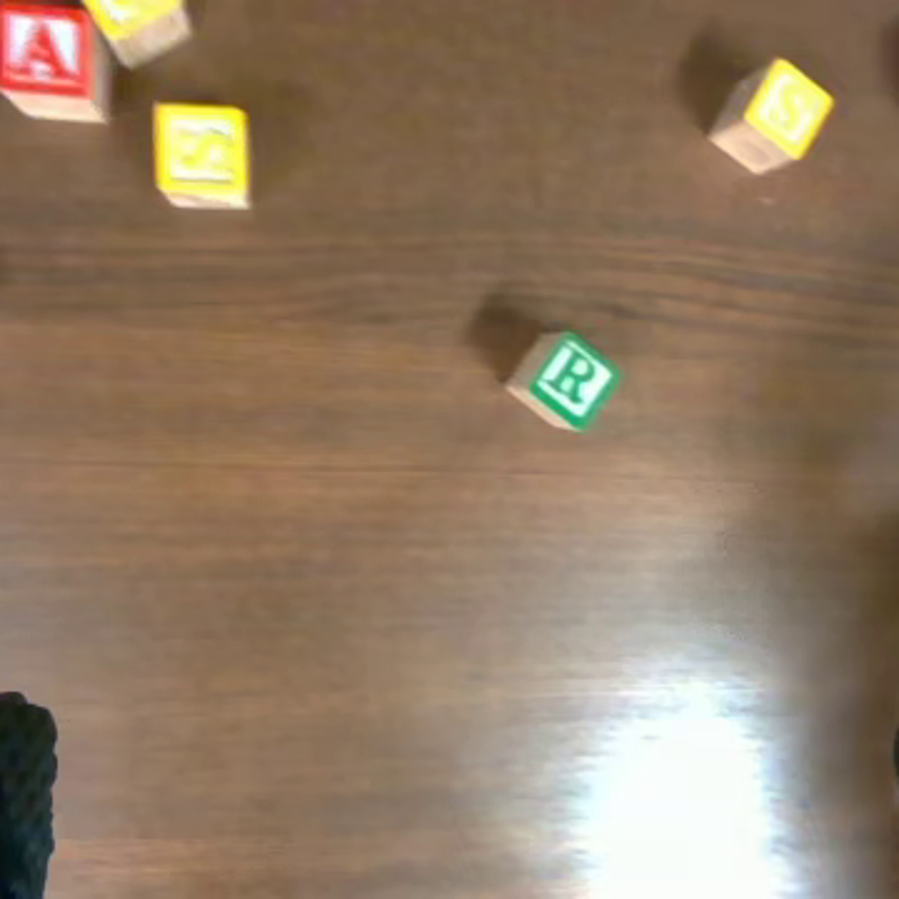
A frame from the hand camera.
In the real world, how wide is the yellow cube located at (203,133)? Give it in inches. approx. 1.3 inches
Camera-to-red-faced cube located at (53,58) range? Give it in inches. approx. 11.1 inches
